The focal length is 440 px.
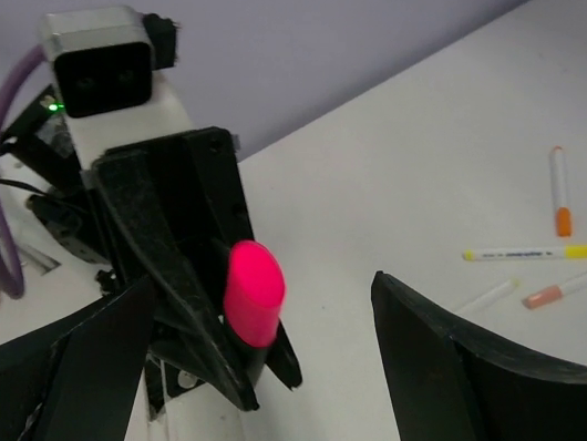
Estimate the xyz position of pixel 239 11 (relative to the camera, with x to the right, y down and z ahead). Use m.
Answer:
(-0.077, -0.296, 0.621)

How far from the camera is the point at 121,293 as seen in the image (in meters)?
0.121

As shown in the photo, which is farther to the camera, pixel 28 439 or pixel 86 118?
pixel 86 118

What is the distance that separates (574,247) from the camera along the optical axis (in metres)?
0.433

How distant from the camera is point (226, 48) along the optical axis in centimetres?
65.0

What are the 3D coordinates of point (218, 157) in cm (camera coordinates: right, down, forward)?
(-3.6, -3.0, 20.8)

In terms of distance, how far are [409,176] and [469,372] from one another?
20.66 inches

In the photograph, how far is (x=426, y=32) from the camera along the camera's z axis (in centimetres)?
72.4

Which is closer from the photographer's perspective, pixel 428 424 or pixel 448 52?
pixel 428 424

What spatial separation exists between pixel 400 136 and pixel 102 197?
0.514 m

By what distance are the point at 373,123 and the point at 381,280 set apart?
1.864 ft

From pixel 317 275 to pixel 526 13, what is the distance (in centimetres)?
53.9

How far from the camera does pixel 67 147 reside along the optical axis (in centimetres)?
25.3

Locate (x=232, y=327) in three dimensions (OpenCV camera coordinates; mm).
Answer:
(-23, 40, 164)

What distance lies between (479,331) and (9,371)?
3.54 inches

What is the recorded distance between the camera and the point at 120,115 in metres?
0.206

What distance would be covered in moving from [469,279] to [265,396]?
248 millimetres

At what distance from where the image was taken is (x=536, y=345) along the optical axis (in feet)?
1.310

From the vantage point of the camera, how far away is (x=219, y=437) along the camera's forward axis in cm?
45.4

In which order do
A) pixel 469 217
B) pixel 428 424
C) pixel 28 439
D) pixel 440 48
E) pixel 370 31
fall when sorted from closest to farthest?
pixel 28 439
pixel 428 424
pixel 469 217
pixel 370 31
pixel 440 48

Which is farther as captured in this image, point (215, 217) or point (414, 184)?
point (414, 184)

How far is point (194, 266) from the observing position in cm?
19.6

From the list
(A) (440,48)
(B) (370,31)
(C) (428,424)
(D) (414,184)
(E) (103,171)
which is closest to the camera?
(C) (428,424)
